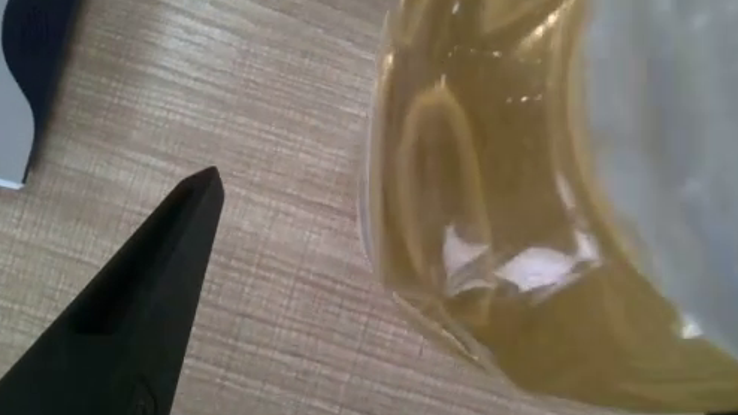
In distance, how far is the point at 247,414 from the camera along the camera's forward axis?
182 millimetres

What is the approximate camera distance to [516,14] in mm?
187

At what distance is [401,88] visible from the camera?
0.612ft

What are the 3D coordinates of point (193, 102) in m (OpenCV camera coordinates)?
(-0.065, -0.039, 0.183)

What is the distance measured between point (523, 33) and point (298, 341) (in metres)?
0.145

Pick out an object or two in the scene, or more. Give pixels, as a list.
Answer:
- amber bottle (540, 208)

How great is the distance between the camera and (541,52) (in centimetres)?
18.5

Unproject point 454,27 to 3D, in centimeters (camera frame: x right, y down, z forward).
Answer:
(3.3, -7.0, 18.9)

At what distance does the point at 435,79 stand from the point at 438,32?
19mm

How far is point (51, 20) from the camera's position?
0.565 feet

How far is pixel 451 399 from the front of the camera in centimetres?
18.9

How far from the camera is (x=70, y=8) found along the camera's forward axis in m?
0.178

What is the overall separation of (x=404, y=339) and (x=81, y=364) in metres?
0.131

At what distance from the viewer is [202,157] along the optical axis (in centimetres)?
18.2

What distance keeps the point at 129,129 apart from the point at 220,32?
0.163ft
